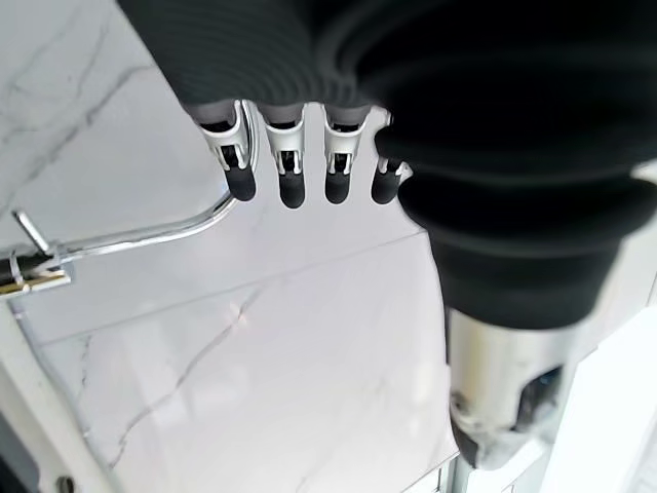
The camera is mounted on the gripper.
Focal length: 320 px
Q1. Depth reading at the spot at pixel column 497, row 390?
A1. Roughly 7.6 cm from the viewpoint.

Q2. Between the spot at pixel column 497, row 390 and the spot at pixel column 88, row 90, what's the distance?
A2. It's about 49.6 cm.

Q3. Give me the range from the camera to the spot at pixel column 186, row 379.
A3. Roughly 52.8 cm.

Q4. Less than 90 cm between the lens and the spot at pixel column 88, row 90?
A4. yes

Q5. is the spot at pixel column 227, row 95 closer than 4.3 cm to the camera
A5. no

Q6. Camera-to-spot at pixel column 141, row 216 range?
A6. Roughly 43.4 cm.

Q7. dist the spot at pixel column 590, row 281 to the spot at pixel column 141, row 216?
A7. Roughly 49.0 cm in a straight line.

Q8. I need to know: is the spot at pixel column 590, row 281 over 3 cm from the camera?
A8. yes

